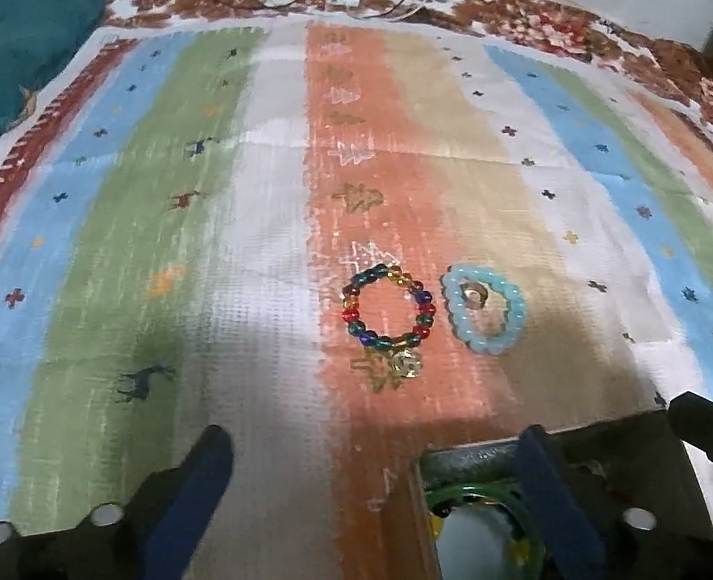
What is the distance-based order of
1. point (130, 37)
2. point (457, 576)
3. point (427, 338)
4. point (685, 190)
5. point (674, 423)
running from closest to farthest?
point (674, 423) < point (457, 576) < point (427, 338) < point (685, 190) < point (130, 37)

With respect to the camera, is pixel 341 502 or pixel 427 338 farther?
pixel 427 338

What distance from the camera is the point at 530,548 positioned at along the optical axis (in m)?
0.179

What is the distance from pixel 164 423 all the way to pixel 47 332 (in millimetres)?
117

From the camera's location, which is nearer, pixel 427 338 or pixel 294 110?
pixel 427 338

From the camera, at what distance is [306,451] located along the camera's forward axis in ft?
0.680

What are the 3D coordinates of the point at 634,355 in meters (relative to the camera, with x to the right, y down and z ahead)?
(0.208, 0.046, 0.266)

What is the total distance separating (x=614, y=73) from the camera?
76.4cm

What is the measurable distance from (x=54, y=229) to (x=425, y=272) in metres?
0.306

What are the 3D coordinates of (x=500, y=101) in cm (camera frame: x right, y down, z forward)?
(19.2, -26.1, 51.7)

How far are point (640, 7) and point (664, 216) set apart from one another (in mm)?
984

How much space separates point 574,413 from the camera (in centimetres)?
23.9

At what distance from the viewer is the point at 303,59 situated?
0.525 meters

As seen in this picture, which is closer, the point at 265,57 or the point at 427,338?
the point at 427,338

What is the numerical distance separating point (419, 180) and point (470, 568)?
30.7 centimetres

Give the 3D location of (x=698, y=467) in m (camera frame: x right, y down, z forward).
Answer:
(0.243, 0.121, 0.209)

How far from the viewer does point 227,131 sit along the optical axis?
1.285 feet

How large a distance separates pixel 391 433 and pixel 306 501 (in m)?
0.060

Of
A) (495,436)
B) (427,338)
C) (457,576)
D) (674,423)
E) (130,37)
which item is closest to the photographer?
(674,423)

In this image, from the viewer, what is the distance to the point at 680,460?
150 mm

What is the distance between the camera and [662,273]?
341mm

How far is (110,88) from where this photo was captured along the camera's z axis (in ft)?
1.491

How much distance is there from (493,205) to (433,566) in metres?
0.311
